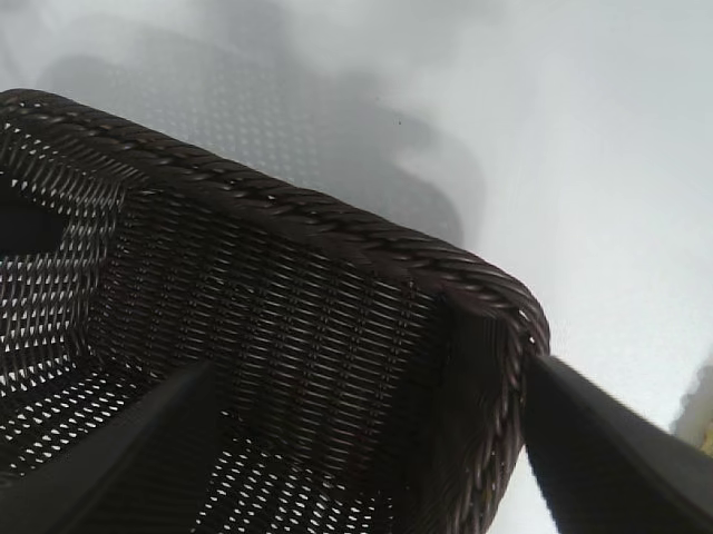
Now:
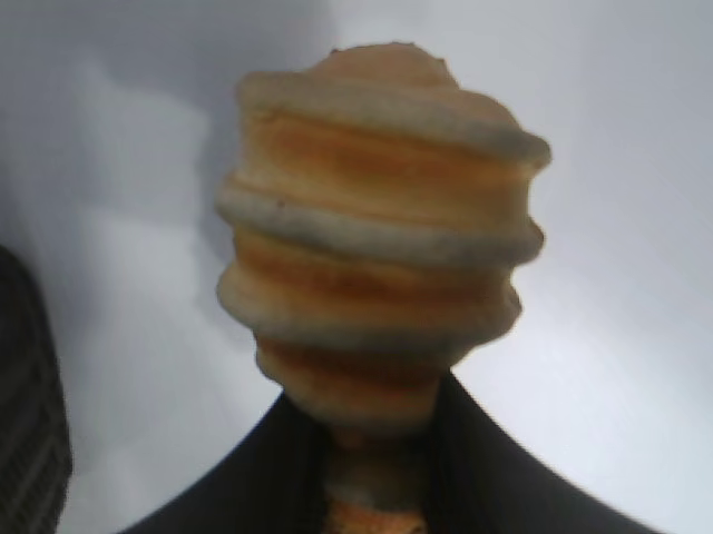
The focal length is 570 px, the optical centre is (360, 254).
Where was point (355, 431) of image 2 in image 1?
moved
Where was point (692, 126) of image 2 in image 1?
out of view
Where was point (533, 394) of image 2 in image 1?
out of view
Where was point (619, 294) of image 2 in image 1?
out of view
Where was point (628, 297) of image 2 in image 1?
out of view
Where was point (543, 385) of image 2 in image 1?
out of view
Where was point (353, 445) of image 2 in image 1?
moved
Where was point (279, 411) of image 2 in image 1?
on the gripper
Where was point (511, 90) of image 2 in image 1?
out of view
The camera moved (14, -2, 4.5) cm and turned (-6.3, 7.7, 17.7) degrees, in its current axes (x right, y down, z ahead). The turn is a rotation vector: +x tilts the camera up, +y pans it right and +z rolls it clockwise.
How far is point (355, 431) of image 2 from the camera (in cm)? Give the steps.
Match in image 1: it moved, so can't triangulate
Depth by eye ≈ 8.8 cm
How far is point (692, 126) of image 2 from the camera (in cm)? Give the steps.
Match in image 1: out of view, so can't triangulate
Depth by eye ≈ 28.2 cm
